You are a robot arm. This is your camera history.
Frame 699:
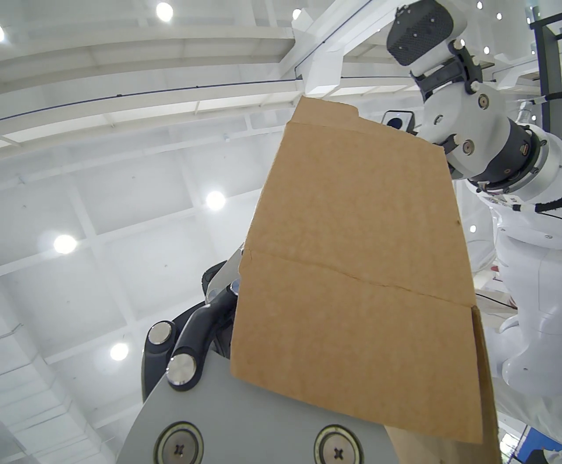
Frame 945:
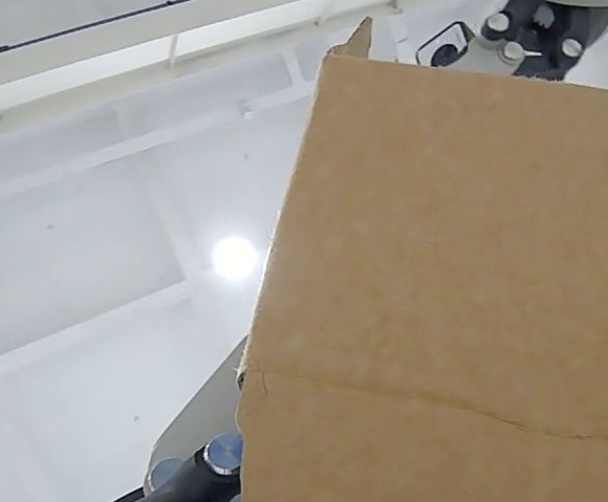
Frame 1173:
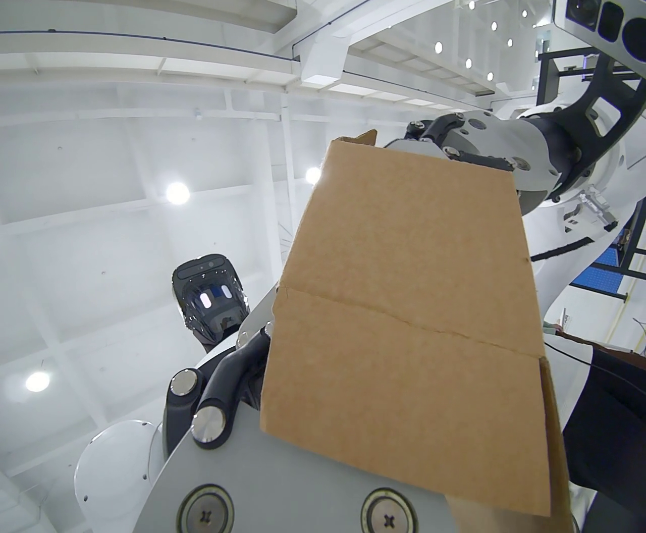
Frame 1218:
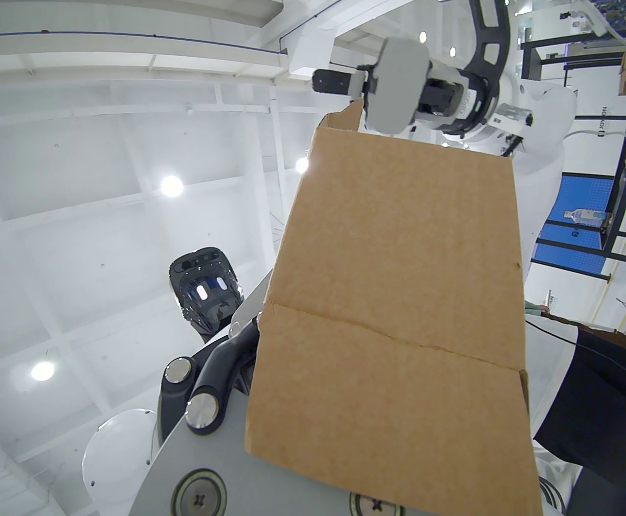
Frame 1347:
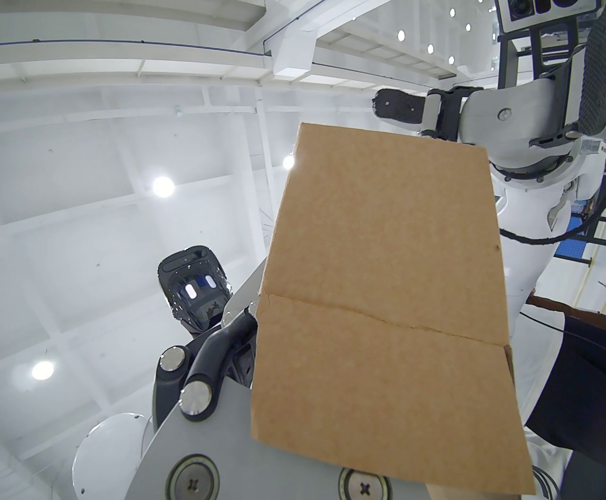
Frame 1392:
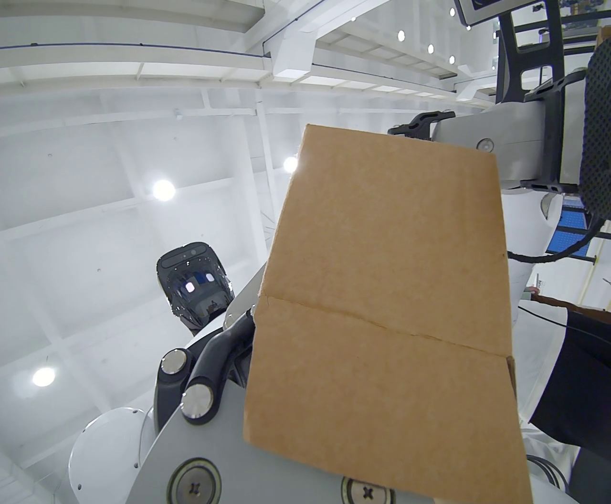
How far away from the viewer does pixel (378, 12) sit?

5.16 m.

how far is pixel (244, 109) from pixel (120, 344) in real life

6.15 m.

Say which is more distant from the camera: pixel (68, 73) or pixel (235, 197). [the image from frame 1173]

Pixel (235, 197).

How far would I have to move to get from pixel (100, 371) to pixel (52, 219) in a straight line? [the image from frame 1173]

3.29 m.

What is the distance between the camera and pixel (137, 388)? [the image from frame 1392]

5.56 m.

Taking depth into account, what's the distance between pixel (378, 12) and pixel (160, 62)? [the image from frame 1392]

5.39 m.

